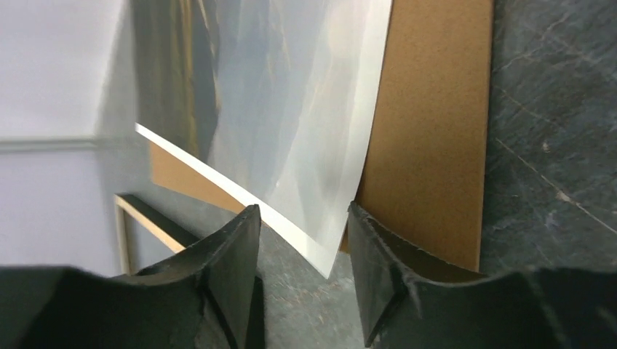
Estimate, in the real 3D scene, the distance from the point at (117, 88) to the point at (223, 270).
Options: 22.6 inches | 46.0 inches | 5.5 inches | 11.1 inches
22.6 inches
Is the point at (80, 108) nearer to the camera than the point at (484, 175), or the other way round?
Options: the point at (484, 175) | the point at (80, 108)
the point at (484, 175)
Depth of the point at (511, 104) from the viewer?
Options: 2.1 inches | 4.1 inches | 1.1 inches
4.1 inches
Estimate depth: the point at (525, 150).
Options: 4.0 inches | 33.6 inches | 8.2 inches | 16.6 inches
4.0 inches
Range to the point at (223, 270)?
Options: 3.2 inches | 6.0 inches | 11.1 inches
3.2 inches
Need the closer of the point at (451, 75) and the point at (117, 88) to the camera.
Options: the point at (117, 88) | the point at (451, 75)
the point at (451, 75)
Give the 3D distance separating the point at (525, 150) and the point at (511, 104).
0.6 inches
